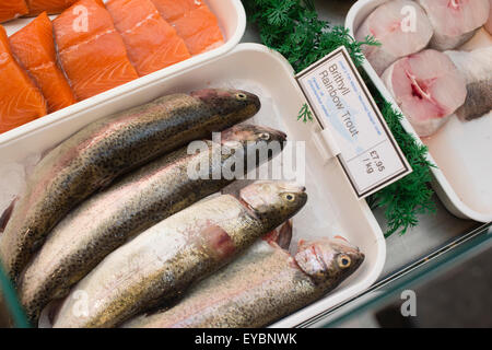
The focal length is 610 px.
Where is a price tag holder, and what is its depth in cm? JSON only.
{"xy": [353, 123], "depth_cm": 57.3}
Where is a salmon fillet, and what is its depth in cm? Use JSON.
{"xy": [43, 61], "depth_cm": 57.9}
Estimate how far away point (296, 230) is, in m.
0.612
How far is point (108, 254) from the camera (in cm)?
53.3
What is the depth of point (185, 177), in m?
0.555
